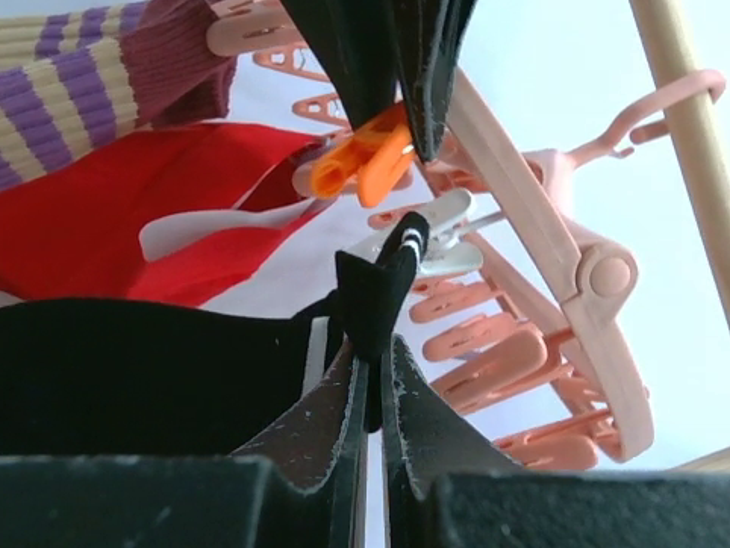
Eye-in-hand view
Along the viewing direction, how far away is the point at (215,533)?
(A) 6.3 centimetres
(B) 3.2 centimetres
(B) 3.2 centimetres
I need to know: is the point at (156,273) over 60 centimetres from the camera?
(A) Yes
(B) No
(B) No
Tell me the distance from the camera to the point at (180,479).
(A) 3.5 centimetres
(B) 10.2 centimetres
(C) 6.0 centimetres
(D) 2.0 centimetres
(A) 3.5 centimetres
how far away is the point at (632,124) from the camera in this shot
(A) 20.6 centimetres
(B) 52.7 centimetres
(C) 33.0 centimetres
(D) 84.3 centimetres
(C) 33.0 centimetres
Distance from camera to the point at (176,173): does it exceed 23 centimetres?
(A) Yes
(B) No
(A) Yes
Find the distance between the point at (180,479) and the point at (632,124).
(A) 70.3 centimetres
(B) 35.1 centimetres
(B) 35.1 centimetres
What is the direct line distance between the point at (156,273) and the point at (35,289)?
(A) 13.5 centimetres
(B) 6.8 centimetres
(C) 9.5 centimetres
(B) 6.8 centimetres
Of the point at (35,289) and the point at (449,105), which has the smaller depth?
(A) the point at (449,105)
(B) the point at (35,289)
(A) the point at (449,105)
